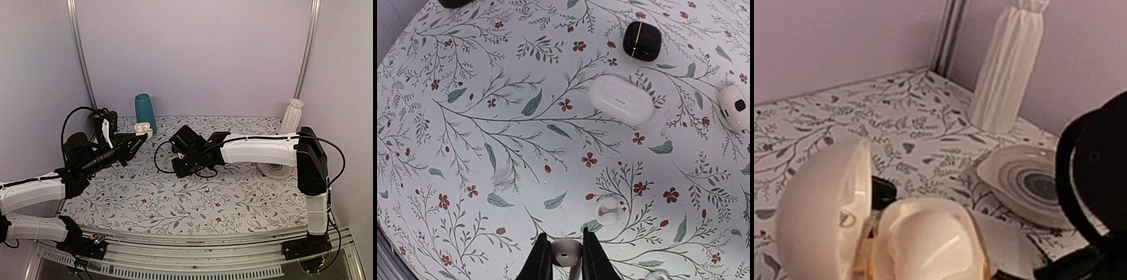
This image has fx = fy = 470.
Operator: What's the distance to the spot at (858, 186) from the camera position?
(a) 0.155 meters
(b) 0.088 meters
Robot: (b) 0.088 meters
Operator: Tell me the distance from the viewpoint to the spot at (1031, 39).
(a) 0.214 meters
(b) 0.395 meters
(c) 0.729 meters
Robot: (c) 0.729 meters
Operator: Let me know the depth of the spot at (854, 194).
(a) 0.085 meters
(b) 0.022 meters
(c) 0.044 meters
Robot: (a) 0.085 meters
